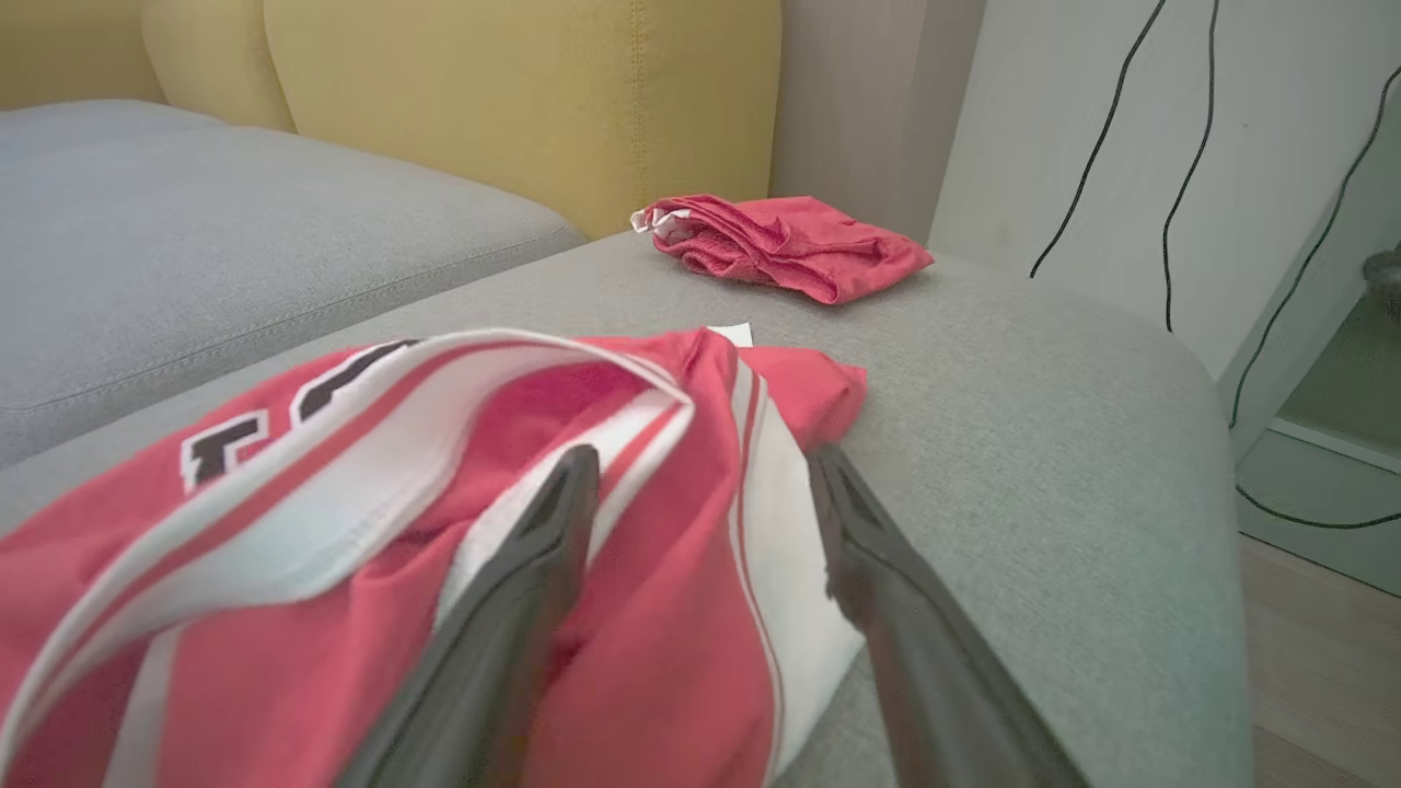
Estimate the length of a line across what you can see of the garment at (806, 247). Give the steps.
Real span ≈ 19.4 cm
Edge pixels: (645, 208), (910, 273)
Span in pixels = √((910 − 645)² + (273 − 208)²) = 273 px
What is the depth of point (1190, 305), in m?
0.78
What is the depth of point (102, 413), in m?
0.36
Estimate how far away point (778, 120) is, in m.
0.79
